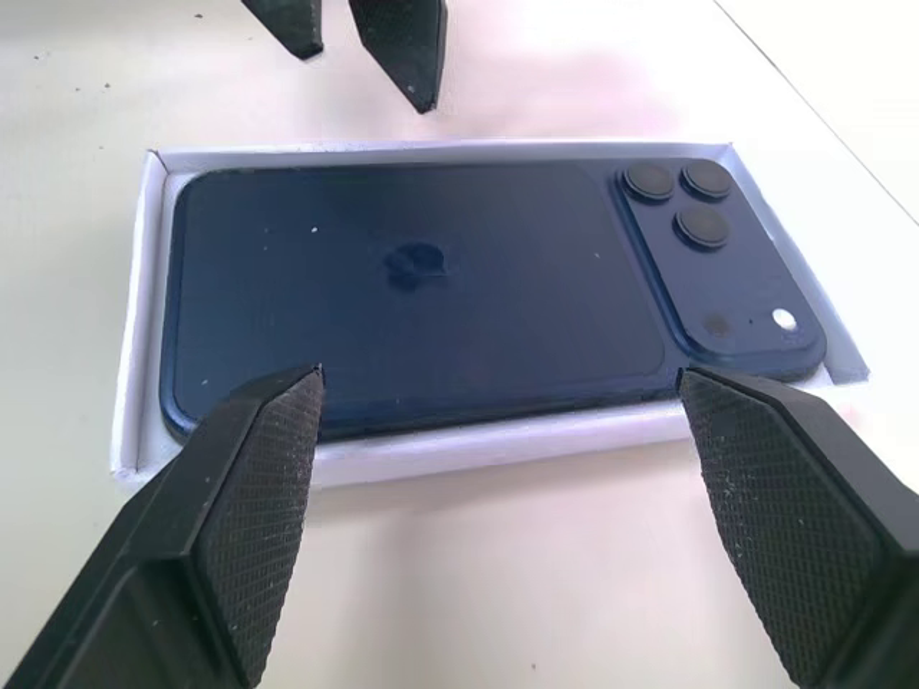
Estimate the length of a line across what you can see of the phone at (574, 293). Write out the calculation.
Physical size ≈ 16.8 cm
Edge pixels: (166, 309), (796, 285)
Apparent size = √((796 - 166)² + (309 - 285)²) = 630 px
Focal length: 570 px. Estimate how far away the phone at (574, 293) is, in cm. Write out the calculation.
Depth = focal length · physical size / apparent size = 570 · 16.8 / 630 = 15.2 cm
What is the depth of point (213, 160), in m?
0.159
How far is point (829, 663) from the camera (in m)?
0.063
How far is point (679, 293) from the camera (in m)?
0.152
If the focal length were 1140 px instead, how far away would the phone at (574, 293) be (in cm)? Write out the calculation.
Depth = focal length · physical size / apparent size = 1140 · 16.8 / 630 = 30.4 cm
